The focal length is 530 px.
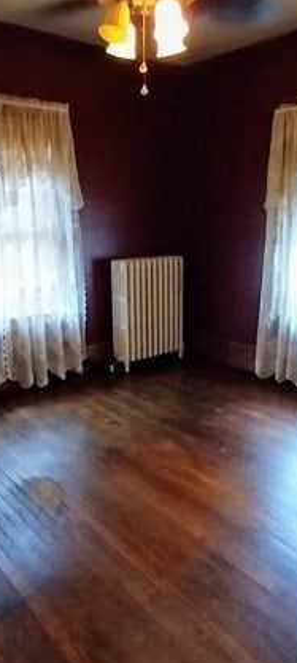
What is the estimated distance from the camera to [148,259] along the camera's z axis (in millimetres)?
4155

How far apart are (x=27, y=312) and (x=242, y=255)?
1.74 m

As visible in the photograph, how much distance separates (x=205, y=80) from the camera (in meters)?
4.30

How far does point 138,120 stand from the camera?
4268 millimetres

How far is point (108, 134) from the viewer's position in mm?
4104

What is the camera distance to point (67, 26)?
3.46m

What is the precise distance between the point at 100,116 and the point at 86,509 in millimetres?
2947

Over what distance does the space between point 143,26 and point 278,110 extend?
1734 millimetres

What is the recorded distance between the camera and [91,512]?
7.59 ft

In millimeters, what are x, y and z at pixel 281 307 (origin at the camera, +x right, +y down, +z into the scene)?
(970, -169, 3763)

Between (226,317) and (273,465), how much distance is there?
1911mm

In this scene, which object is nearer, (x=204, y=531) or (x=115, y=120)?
(x=204, y=531)

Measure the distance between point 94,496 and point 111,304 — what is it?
6.79 ft

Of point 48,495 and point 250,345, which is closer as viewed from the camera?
point 48,495

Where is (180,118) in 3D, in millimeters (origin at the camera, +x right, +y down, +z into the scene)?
(279, -1823, 4542)

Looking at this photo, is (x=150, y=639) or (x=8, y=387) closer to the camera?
(x=150, y=639)

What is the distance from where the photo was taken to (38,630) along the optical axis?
5.52ft

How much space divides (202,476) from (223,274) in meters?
2.20

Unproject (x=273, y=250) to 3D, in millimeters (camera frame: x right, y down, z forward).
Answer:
(910, -581, 3763)

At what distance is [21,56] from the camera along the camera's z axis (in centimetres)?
358

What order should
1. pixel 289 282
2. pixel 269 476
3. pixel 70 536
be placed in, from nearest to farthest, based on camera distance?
1. pixel 70 536
2. pixel 269 476
3. pixel 289 282

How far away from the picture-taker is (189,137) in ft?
14.9

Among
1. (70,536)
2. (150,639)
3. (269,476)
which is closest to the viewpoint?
(150,639)
